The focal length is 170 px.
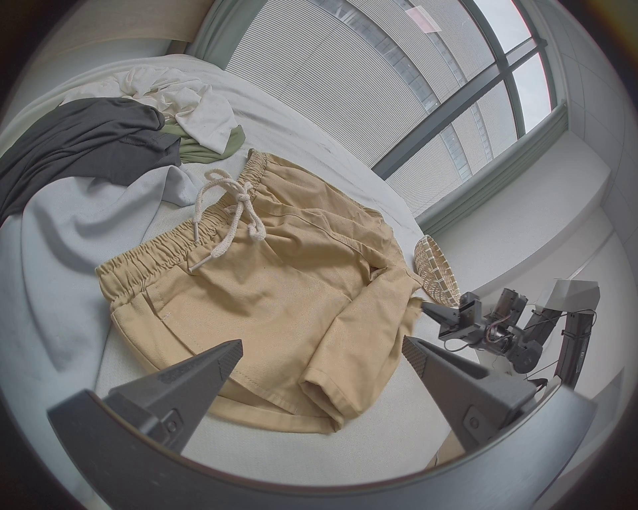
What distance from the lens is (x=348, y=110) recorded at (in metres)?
0.95

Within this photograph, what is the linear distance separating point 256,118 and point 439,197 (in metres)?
1.83

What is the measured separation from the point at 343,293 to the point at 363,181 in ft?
2.03

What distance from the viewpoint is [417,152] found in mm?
1126

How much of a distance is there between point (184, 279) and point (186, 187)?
11.0 cm

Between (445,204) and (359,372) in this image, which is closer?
(359,372)

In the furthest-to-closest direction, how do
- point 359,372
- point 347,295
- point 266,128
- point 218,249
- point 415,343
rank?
point 266,128, point 347,295, point 359,372, point 218,249, point 415,343

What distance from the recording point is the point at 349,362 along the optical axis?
0.512 ft

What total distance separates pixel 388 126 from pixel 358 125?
24.9 centimetres

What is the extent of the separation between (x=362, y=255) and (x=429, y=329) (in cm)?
29.5

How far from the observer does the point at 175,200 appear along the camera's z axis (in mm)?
143

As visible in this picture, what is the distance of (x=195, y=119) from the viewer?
0.18 meters

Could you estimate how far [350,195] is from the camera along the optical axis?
1.594 feet

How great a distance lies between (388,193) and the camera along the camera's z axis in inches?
39.76

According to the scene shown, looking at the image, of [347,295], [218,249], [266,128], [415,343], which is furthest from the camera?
[266,128]

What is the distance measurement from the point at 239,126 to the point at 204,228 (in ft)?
0.86

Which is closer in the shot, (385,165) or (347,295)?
(347,295)

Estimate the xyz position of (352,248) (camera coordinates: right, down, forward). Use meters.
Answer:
(0.053, -0.011, 0.269)

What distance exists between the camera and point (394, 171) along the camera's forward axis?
126.2 cm

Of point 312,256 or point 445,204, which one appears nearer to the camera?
point 312,256

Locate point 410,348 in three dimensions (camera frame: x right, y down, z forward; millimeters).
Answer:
(54, 54, 86)

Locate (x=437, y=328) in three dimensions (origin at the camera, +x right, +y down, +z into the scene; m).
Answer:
(0.334, 0.206, 0.404)

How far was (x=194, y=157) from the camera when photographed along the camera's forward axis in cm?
18.7
